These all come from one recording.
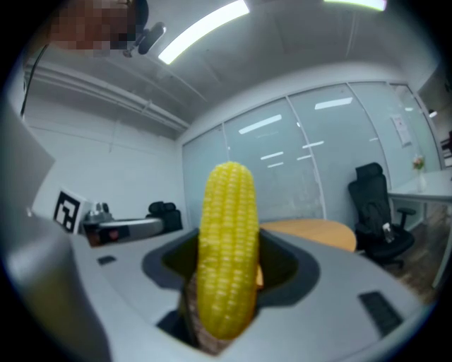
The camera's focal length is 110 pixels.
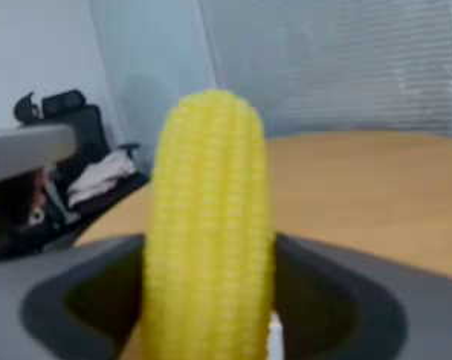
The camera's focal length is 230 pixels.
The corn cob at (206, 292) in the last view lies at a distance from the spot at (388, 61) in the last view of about 79.1 centimetres.
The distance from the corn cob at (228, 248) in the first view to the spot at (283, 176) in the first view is 130.2 centimetres.
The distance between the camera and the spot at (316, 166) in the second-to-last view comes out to 99.5 centimetres.
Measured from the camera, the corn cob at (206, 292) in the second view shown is 8.5 centimetres away.
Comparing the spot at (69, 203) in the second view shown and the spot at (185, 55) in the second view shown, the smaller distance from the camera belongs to the spot at (185, 55) in the second view shown.
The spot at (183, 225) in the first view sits 199.6 centimetres from the camera.
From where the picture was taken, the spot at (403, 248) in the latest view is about 29.2 centimetres away.
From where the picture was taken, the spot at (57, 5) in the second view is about 119.6 centimetres away.
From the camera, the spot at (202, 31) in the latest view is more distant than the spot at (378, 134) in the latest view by 21.9 centimetres.
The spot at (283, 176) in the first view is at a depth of 119.6 centimetres.
